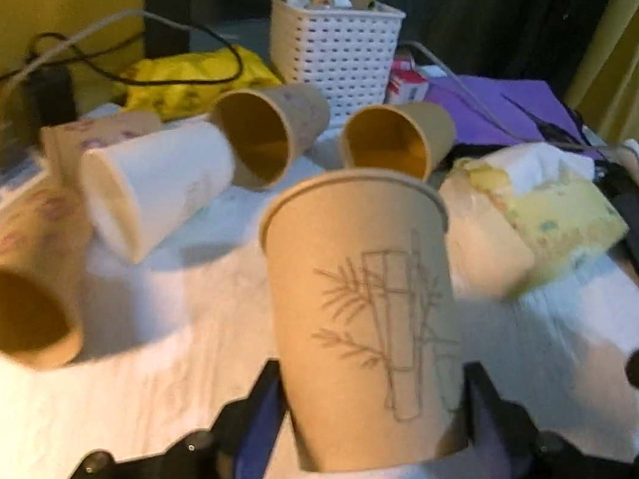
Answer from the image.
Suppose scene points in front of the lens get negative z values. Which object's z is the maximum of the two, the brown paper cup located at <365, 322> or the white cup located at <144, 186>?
The brown paper cup.
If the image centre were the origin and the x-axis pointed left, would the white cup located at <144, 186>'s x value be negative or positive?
Positive.
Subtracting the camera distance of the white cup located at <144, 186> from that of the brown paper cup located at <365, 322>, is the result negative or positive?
Negative.
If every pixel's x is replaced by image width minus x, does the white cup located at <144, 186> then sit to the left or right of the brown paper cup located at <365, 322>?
Right.
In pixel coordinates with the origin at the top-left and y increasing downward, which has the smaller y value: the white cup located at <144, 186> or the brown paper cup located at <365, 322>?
The white cup.
